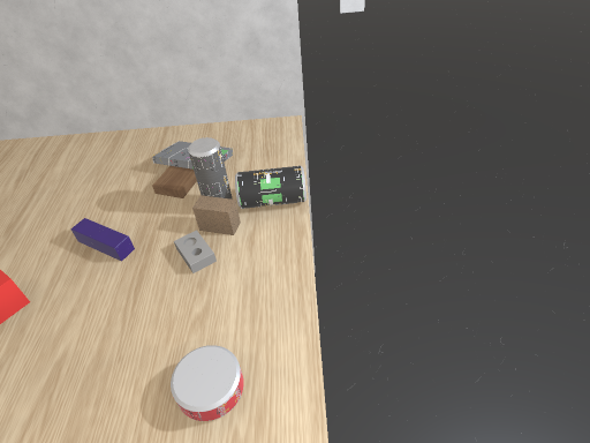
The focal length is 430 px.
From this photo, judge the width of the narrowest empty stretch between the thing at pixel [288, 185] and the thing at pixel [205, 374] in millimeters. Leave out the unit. 277
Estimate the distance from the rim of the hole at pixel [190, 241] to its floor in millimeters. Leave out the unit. 4
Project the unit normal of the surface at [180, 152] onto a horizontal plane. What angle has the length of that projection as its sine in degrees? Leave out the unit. 15
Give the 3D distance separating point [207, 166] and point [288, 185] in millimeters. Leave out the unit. 140
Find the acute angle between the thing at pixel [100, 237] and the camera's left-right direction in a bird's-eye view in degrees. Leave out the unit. 29
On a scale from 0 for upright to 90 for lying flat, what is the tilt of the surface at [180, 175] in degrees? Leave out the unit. 90
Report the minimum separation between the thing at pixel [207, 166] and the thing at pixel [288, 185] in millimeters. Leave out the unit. 13
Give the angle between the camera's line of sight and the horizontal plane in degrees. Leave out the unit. 43
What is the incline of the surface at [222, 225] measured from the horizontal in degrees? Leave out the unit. 90
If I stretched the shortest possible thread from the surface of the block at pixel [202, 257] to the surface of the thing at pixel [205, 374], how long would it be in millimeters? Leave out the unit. 156
